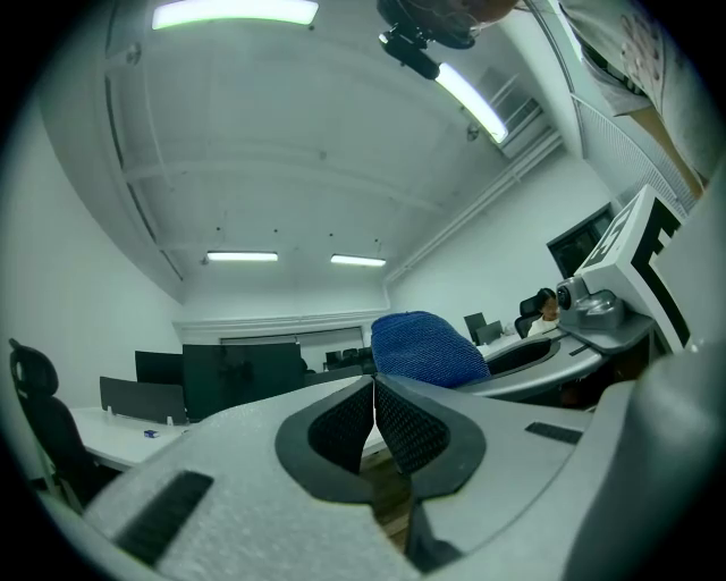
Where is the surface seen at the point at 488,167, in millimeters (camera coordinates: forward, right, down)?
(2235, 2094, -2156)

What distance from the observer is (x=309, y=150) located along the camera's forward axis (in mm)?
1728

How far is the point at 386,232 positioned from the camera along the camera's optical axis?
351.3cm

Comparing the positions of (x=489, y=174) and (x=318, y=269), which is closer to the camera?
(x=489, y=174)

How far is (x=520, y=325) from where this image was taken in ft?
4.196

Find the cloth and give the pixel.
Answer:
(425, 348)

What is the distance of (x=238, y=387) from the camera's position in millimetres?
643

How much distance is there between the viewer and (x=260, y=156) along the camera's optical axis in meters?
1.593

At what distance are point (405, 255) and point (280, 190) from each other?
310.2 centimetres

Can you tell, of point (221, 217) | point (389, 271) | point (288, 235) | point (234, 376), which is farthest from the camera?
point (389, 271)

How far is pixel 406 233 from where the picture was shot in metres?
3.663

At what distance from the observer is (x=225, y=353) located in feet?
2.137

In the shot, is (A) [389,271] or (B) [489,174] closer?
(B) [489,174]

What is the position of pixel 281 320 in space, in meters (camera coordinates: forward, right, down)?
(3.328, -1.789, 0.617)

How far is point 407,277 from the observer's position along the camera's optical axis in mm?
4079

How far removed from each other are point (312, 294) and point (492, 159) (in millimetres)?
4530

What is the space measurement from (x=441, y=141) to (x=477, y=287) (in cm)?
238.7

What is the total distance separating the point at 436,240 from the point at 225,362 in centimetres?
349.0
